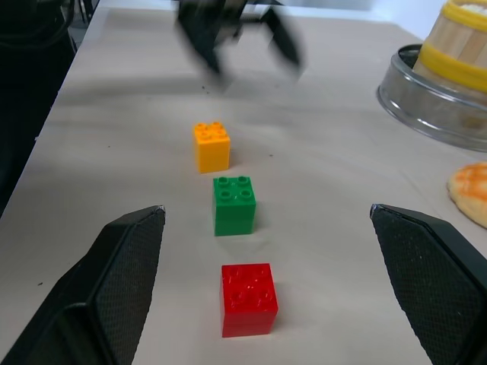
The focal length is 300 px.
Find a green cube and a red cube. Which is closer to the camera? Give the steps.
Green cube: at (233, 198), depth ~ 23.0 cm
Red cube: at (249, 307), depth ~ 17.1 cm
Comparison: 17.1 < 23.0
Closer: red cube
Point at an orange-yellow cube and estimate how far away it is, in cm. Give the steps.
Pixel: (211, 140)
Endpoints: (210, 124), (215, 171)
Size in pixels = sqrt((215 - 210)**2 + (171 - 124)**2) = 47 px
Actual size ~ 4.7 cm
Depth = focal length * actual size / size in pixels = 300 * 4.7 / 47 = 30.0 cm
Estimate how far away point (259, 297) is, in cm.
17.3
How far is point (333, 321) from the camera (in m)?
0.200
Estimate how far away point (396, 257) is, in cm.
8.6
